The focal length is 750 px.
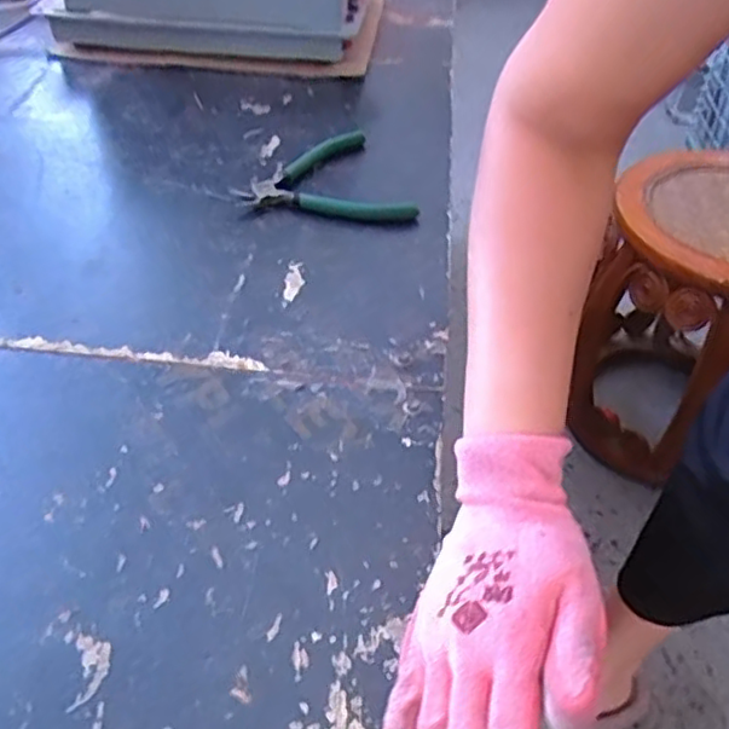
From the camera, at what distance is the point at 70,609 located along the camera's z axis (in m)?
0.378

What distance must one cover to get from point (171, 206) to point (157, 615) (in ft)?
1.190

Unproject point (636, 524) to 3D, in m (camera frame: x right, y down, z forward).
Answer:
(0.420, 0.246, 1.159)

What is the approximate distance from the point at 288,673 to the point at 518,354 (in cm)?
19.2

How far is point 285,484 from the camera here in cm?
43.1

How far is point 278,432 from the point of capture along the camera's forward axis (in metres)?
0.459

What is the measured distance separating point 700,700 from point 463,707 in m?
0.779

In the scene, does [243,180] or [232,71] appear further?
[232,71]

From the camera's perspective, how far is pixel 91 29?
80.6 centimetres

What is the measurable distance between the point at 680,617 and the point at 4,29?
3.167 feet

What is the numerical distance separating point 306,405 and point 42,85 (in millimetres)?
514

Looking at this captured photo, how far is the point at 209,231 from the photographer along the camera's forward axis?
0.601 meters

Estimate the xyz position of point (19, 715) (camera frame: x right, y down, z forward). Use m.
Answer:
(-0.157, 0.160, 0.341)

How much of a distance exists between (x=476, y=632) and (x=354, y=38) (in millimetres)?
675

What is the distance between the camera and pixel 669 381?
1.272 metres

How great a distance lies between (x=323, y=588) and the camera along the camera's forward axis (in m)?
0.385

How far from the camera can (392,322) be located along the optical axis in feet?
1.722

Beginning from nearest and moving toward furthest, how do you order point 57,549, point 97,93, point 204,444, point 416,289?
point 57,549 → point 204,444 → point 416,289 → point 97,93

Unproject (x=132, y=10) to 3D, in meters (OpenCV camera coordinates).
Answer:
(-0.269, -0.411, 0.872)

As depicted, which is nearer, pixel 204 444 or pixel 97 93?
pixel 204 444

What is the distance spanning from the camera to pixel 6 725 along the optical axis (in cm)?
33.8

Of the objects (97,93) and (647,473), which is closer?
(97,93)

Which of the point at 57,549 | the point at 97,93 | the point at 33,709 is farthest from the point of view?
the point at 97,93
